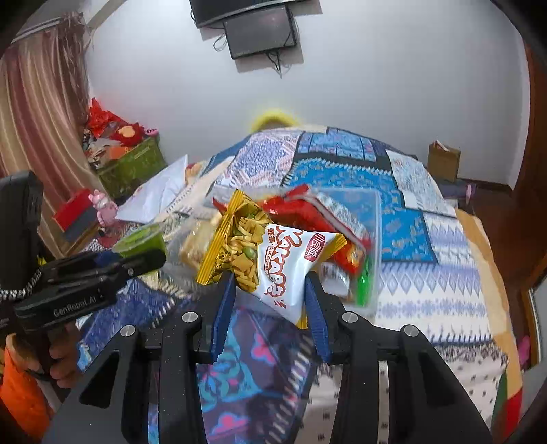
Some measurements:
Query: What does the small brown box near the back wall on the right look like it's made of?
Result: It looks like it's made of cardboard.
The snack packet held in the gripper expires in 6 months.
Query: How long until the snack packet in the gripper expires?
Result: 6 months
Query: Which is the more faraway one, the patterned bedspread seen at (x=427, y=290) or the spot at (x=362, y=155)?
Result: Farther: the spot at (x=362, y=155)
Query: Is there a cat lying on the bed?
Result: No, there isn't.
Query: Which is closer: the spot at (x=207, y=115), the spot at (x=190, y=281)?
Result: The spot at (x=190, y=281).
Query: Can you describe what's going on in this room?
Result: A black gripper is holding a shiny snack packet above a clear bin of other packets on a bed with a patterned blue and white cover. Another black gripper, held by a hand, reaches in from the left with something green. Behind the bed are a pale wall, a curtain and a pile of assorted things.
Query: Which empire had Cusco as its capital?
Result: The Inca Empire
